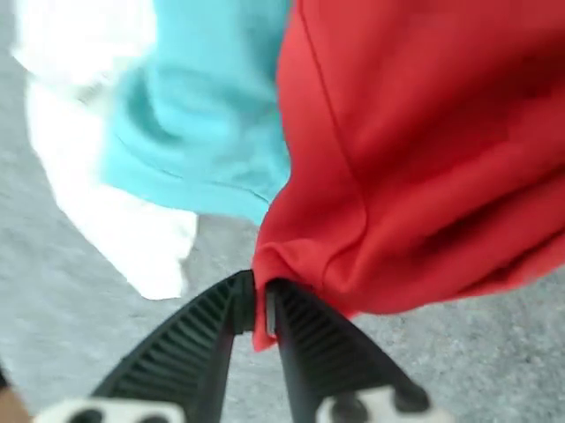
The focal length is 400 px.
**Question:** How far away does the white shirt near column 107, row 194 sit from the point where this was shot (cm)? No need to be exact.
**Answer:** I'd say 19 cm.

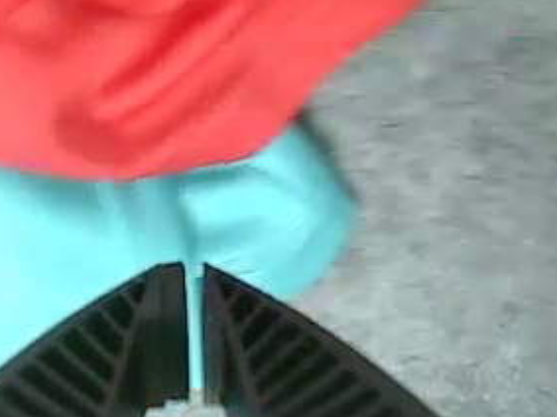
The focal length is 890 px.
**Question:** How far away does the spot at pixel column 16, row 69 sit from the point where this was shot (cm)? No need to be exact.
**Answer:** I'd say 18 cm.

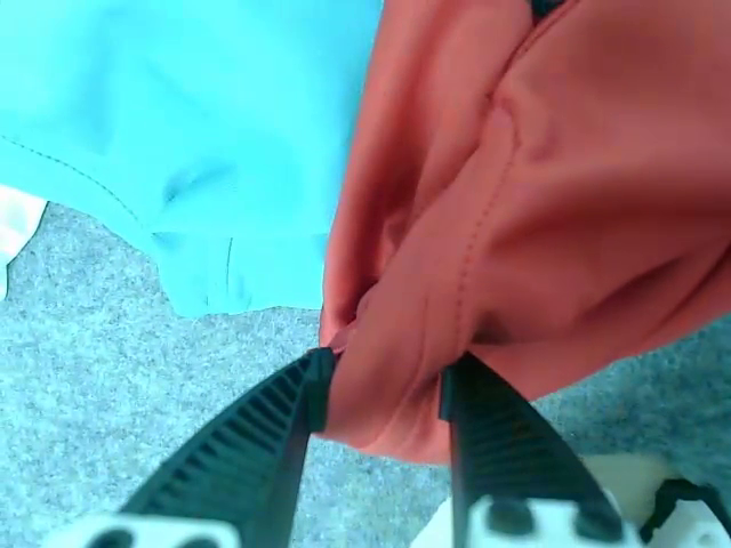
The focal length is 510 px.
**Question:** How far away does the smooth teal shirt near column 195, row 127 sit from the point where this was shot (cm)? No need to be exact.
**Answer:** I'd say 16 cm.

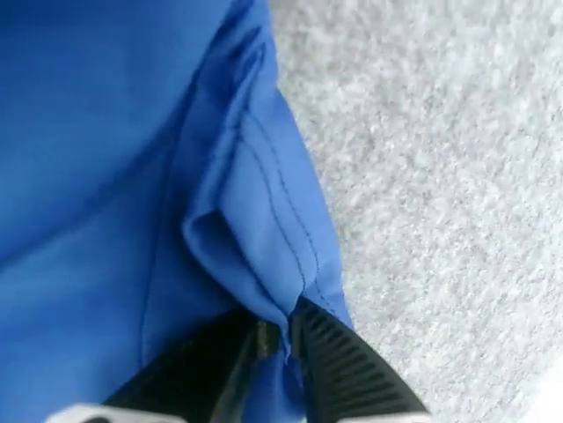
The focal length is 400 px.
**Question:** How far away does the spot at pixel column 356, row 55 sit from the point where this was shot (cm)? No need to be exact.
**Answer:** I'd say 10 cm.

